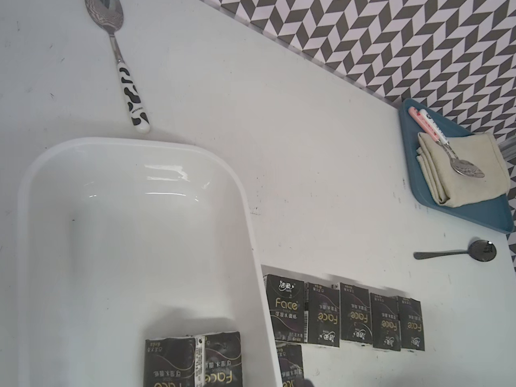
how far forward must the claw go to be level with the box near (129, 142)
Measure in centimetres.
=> approx. 16.5 centimetres
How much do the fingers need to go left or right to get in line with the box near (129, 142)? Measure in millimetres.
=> left by 87 millimetres
